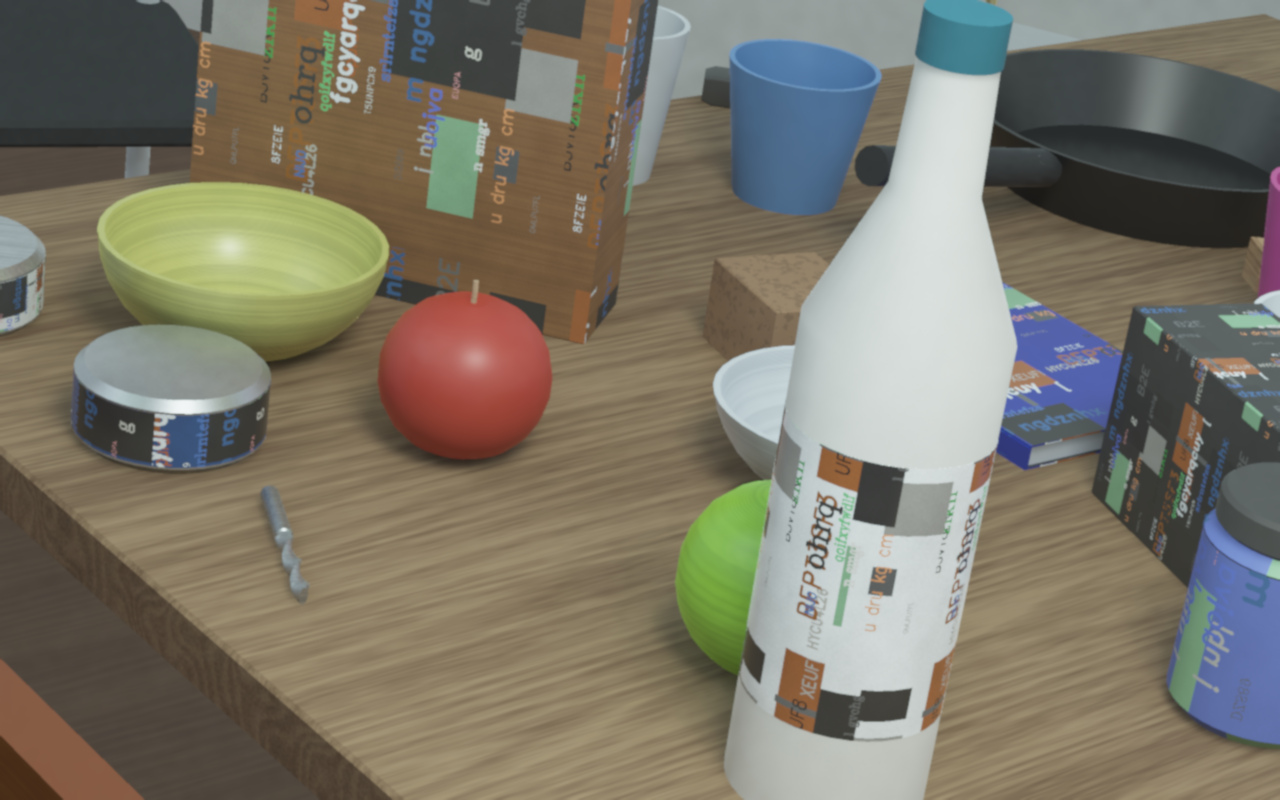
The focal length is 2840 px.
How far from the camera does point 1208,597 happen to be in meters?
1.12

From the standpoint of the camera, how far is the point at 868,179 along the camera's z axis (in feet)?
4.90

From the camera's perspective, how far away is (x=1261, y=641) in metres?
1.10

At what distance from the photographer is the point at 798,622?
1004mm

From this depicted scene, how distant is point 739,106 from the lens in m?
1.58

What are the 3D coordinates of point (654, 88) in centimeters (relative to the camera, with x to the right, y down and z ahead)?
(0.8, -17.3, 157.3)

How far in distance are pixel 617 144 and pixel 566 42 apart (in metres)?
0.06

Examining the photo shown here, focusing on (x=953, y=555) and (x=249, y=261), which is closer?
(x=953, y=555)

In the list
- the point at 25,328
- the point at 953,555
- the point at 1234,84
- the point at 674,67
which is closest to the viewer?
the point at 953,555

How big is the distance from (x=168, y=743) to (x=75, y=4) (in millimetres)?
971

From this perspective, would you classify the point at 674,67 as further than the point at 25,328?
Yes

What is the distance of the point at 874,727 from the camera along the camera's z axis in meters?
1.01

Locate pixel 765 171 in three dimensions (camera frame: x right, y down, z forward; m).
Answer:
(0.070, -0.128, 1.584)

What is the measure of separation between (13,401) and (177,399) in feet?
0.33

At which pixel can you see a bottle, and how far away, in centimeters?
[883,457], 96.7 centimeters

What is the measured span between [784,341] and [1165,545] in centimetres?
21.4

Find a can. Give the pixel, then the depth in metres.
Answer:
(170, 399), 1.201 metres

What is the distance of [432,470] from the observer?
1251 millimetres

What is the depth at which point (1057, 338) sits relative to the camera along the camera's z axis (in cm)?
145.0
